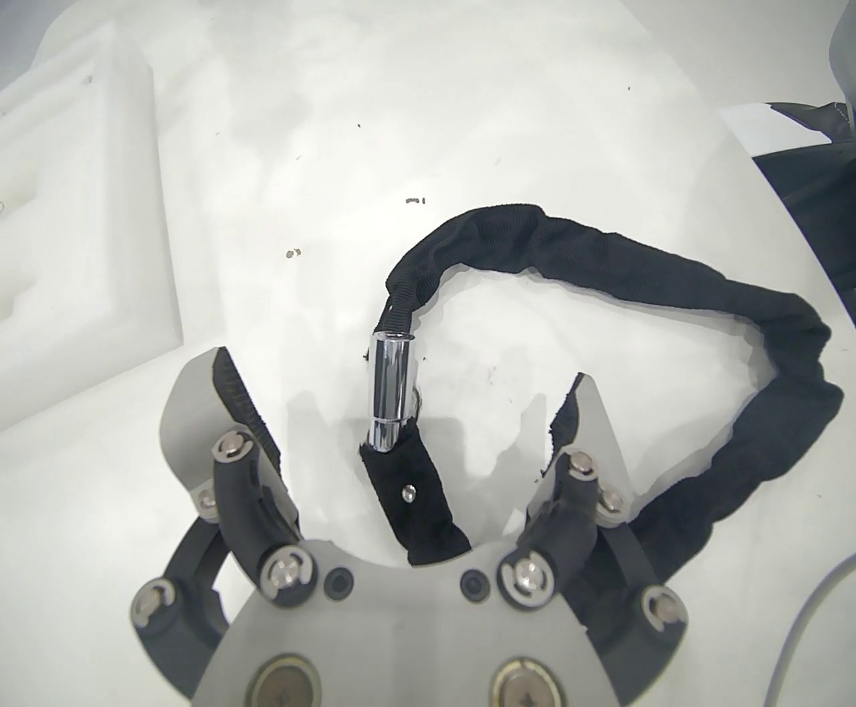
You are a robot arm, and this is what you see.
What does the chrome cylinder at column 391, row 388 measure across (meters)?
0.020 meters

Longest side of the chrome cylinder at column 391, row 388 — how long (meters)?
0.048 meters

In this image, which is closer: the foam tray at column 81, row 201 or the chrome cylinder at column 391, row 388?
the chrome cylinder

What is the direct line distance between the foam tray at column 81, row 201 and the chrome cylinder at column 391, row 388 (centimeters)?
22.4 centimeters

